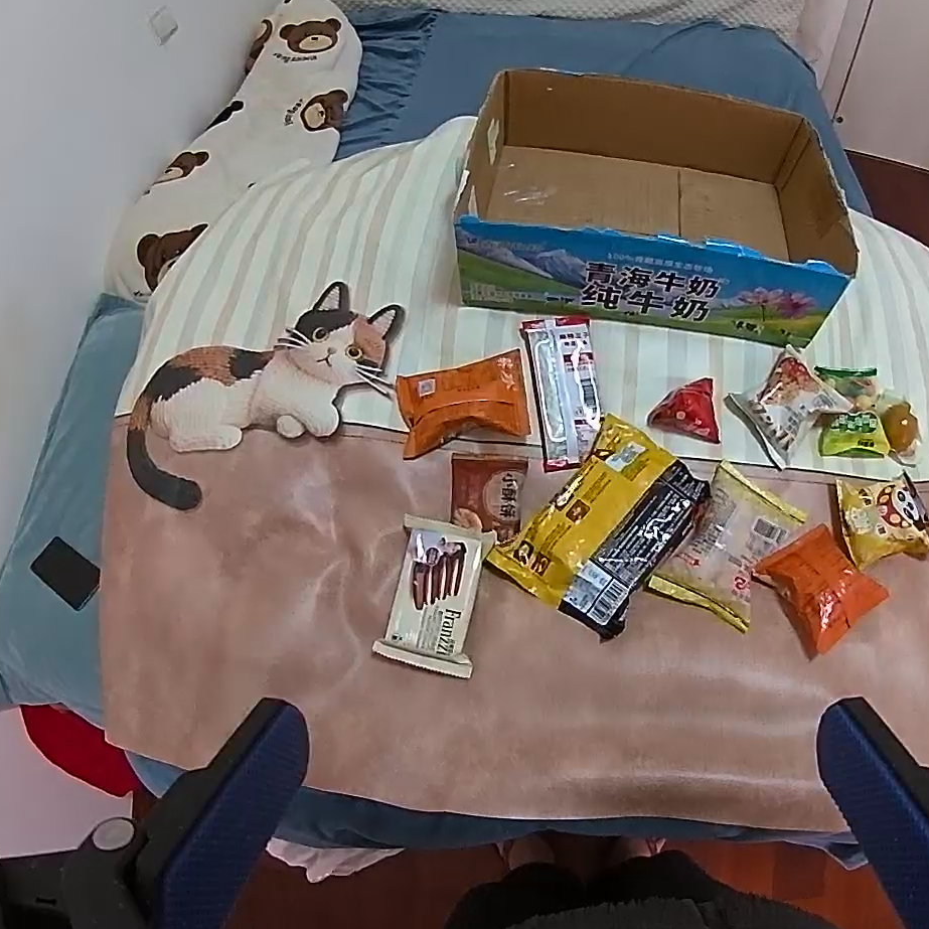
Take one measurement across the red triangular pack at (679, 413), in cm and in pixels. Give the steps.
Real size ~ 5.9 cm
Opposite edges: (649, 417), (715, 410)
Size in pixels = sqrt((715 - 649)**2 + (417 - 410)**2) = 66 px
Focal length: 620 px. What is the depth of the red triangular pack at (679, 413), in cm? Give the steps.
Depth = focal length * real size / size in pixels = 620 * 5.9 / 66 = 55.4 cm
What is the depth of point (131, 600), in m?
0.48
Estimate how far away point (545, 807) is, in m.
0.43
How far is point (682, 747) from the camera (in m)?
0.45
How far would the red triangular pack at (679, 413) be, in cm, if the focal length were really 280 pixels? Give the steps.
Depth = focal length * real size / size in pixels = 280 * 5.9 / 66 = 25.0 cm
